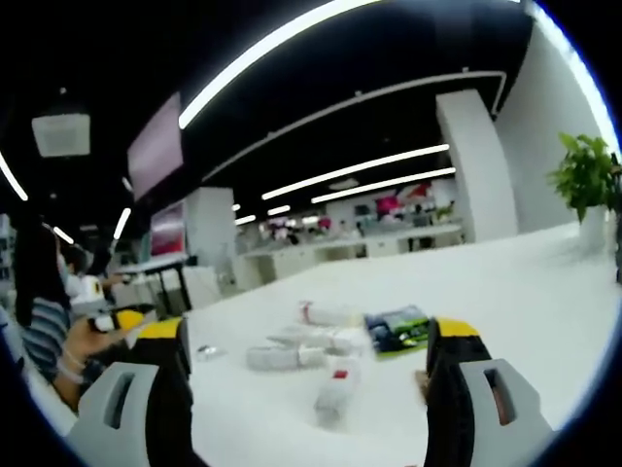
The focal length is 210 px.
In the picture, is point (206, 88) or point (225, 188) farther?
point (225, 188)

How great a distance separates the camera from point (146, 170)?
0.741 m

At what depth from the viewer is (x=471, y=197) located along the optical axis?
1.966 metres

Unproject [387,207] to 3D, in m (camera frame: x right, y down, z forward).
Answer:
(1.991, -0.626, 4.989)

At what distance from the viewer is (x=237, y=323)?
0.464 metres

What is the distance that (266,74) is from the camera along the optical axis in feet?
6.216

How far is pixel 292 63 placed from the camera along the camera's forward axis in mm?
1771

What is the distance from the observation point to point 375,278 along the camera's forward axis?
0.684 metres

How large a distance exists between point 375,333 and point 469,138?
2.880 metres

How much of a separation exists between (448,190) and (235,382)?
538.5cm

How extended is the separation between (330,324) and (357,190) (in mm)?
5280

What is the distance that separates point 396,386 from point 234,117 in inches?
131.56

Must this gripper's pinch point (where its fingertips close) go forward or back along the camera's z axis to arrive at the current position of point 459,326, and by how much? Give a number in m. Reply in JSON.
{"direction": "back", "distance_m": 0.053}

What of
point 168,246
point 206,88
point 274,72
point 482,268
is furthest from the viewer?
point 274,72

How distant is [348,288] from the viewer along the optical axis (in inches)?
24.93

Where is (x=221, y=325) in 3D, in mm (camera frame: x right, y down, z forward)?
(-226, 239, 456)

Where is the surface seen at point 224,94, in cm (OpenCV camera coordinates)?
(-109.8, -178.9, 208.9)

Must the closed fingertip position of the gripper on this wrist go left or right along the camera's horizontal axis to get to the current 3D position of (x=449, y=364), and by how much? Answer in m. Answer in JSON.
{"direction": "right", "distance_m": 0.042}

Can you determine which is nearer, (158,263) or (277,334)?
(277,334)

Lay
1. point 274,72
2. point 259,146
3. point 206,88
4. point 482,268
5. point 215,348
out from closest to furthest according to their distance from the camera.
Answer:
1. point 215,348
2. point 482,268
3. point 206,88
4. point 274,72
5. point 259,146

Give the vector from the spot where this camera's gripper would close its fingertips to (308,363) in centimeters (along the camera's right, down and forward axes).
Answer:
(-1.2, 13.3, 12.6)

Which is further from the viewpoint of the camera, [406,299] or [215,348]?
[406,299]

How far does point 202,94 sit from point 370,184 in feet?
15.033

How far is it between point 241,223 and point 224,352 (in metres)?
5.202

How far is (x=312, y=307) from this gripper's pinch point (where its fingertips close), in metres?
0.313

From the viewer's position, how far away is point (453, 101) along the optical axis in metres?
1.897

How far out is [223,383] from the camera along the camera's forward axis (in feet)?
0.719
